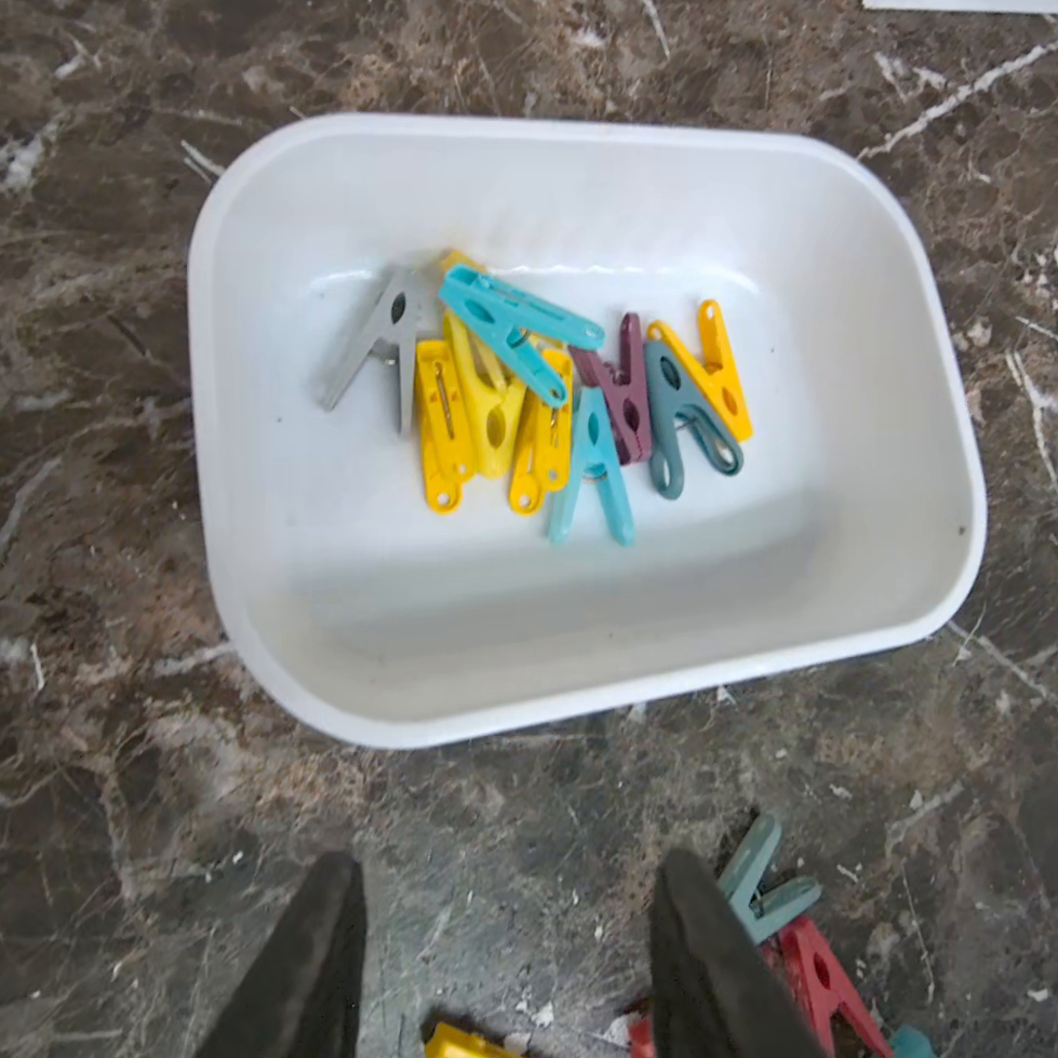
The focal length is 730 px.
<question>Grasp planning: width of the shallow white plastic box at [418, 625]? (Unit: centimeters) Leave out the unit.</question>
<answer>16.2</answer>
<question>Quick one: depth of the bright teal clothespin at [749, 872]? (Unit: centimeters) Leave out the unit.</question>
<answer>25.0</answer>
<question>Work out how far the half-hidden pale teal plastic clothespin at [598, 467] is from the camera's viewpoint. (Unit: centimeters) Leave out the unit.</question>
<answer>26.5</answer>
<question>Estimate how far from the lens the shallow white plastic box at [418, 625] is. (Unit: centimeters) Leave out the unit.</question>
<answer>24.4</answer>
